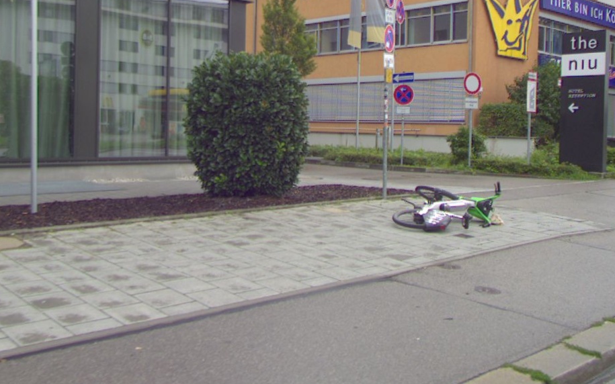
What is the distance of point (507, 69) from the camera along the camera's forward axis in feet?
98.4

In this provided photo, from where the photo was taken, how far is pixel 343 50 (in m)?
33.3

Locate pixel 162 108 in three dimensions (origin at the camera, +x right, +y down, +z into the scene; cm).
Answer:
(-324, -179, 1454)

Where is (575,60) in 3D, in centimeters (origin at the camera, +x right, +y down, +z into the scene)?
(693, -333, 1802)

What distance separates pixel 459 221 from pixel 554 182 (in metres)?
6.86

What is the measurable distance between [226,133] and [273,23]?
601 inches

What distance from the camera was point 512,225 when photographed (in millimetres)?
8948

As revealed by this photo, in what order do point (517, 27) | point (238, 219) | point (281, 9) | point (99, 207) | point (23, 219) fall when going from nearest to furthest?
point (23, 219)
point (238, 219)
point (99, 207)
point (281, 9)
point (517, 27)

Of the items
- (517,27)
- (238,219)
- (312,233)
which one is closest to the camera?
(312,233)

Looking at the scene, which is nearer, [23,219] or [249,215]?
[23,219]

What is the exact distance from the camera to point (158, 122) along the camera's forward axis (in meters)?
14.4

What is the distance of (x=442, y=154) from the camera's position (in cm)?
2138

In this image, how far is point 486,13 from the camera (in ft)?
93.3

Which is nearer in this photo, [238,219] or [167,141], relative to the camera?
[238,219]

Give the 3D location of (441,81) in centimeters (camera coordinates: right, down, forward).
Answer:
(578, -468, 2957)

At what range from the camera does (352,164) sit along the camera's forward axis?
2059 centimetres

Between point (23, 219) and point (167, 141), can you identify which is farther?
point (167, 141)

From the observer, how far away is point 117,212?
313 inches

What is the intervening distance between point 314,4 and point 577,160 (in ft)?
65.5

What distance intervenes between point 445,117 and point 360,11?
10.0 meters

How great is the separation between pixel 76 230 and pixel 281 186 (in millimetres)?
4125

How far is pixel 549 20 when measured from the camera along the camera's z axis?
32.8m

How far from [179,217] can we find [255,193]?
2.67 m
